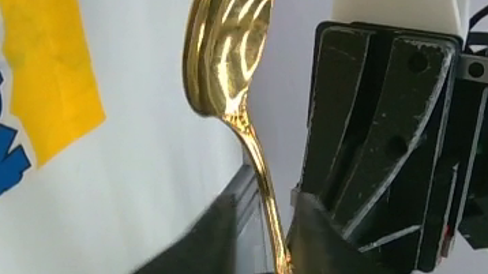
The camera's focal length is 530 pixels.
To reach the slim gold metal spoon at x=218, y=72, the hand has to go left.
In this image, the depth of the slim gold metal spoon at x=218, y=72 is roughly 0.127 m.
